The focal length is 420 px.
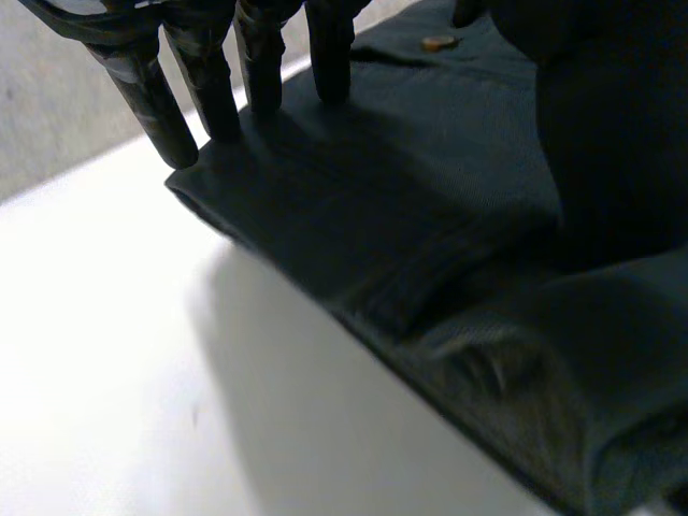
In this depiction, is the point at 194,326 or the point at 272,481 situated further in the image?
the point at 194,326

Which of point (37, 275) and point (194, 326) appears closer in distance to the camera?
point (194, 326)

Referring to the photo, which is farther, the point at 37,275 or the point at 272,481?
the point at 37,275

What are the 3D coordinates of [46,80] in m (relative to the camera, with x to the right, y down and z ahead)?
(-0.351, -0.214, 0.492)

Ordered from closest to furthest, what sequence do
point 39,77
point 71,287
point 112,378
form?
point 112,378 → point 71,287 → point 39,77

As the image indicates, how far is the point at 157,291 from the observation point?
29.9cm

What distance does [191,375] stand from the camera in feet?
0.786

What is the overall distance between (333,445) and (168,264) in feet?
0.642

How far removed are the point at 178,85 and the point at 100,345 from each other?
41.7cm

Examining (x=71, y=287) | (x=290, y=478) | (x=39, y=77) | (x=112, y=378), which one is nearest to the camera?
(x=290, y=478)

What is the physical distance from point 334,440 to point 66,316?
0.728ft

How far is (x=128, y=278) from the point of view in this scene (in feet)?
1.038

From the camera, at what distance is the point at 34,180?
1.716 ft

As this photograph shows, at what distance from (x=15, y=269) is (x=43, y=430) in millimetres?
197

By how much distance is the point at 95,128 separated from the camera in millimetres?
534

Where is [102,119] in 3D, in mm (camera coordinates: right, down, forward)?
(-310, -181, 535)

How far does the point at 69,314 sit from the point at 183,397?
0.436ft

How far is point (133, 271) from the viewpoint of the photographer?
12.67 inches

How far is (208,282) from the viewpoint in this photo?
295mm

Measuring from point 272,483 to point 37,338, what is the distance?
8.21 inches

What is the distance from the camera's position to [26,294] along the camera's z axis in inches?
13.00

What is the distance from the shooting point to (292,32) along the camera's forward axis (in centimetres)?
60.8

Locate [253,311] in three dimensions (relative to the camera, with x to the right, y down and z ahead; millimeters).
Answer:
(-58, 32, 268)
